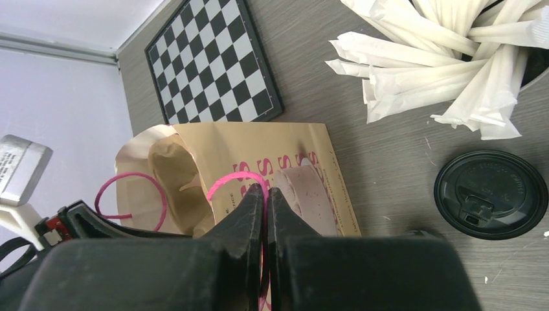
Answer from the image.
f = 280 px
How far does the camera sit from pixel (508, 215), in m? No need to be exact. 0.28 m, roughly.
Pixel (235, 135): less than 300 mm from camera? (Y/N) Y
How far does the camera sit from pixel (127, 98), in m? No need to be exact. Around 0.80 m.
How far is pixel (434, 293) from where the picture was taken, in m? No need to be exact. Roughly 0.03 m.
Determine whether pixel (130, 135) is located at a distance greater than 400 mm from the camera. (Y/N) Y
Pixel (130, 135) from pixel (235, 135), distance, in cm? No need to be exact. Around 75 cm, point to point.
